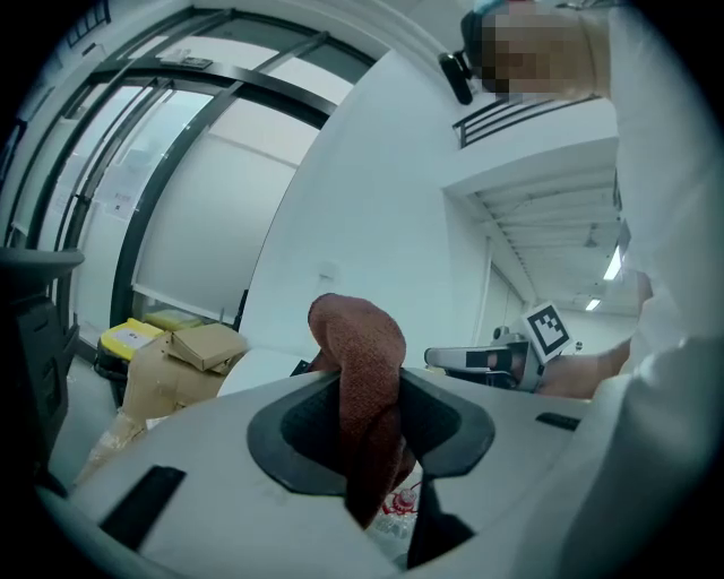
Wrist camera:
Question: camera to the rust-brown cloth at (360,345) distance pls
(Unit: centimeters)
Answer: 9.4

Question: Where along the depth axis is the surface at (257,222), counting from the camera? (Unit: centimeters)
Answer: 100.4

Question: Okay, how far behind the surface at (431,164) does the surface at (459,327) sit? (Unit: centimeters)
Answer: 27.2

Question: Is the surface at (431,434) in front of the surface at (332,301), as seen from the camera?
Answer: Yes.

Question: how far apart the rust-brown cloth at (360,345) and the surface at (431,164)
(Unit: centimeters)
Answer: 189.9

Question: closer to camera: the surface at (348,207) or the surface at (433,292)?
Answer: surface at (348,207)

